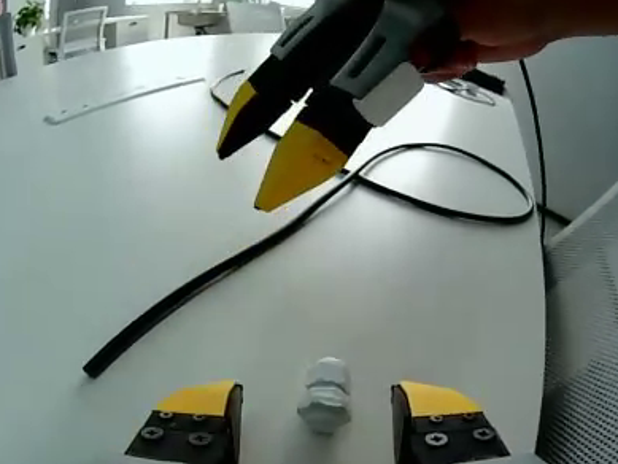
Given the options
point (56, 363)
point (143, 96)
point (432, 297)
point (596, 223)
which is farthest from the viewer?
point (143, 96)

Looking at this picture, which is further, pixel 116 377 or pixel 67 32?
pixel 67 32

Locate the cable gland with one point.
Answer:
[324, 393]

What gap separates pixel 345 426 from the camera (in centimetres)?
13.5

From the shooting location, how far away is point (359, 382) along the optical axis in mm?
154

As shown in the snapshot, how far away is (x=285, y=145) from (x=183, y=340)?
0.361 ft

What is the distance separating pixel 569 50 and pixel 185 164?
95.66 inches

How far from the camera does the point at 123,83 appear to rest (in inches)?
19.46

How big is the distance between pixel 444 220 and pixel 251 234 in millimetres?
173

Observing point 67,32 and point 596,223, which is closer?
point 596,223

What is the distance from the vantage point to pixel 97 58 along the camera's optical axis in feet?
2.32

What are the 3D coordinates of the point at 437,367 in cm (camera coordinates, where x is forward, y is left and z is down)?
(16.6, -7.1, 7.5)

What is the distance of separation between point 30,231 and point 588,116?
8.572ft

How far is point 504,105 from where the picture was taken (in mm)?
1019

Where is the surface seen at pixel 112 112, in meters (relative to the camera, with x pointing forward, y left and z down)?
(0.384, 0.271, -0.165)

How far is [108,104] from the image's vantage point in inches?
16.04

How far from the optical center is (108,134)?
329 mm

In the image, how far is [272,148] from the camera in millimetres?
346
